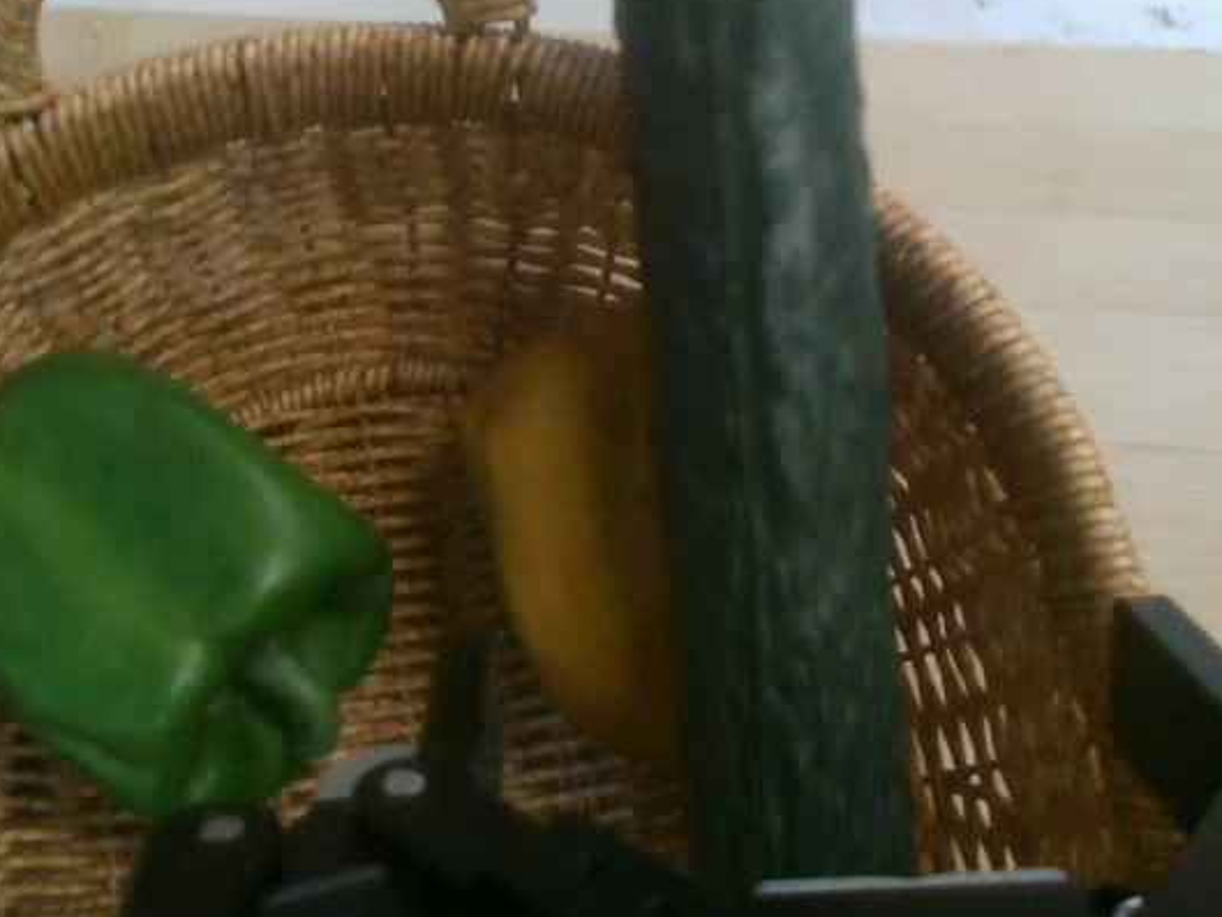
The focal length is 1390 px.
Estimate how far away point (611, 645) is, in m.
0.23
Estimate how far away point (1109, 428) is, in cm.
30.4
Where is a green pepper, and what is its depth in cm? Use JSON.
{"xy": [167, 601], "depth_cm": 23.0}
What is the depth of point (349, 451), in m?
0.30
